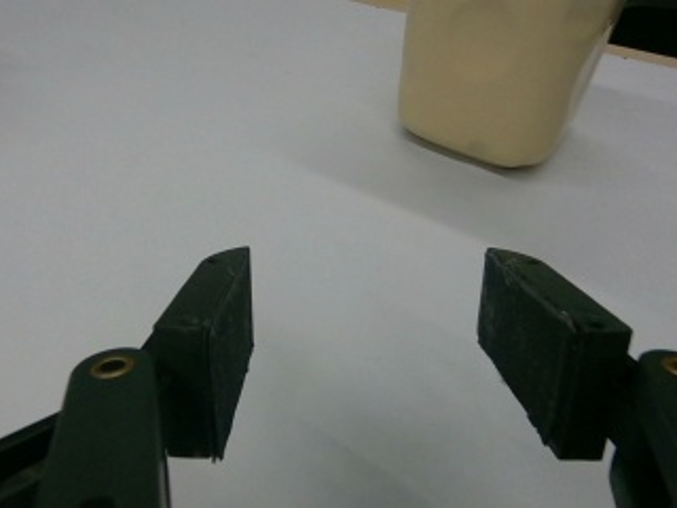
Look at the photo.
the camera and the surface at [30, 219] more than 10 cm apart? Yes
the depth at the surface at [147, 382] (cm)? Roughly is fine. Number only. 6
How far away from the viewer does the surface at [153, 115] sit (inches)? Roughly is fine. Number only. 10
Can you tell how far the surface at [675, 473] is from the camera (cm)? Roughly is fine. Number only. 5
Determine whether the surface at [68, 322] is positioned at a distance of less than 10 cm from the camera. No
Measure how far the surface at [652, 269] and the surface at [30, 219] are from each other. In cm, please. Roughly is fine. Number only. 27
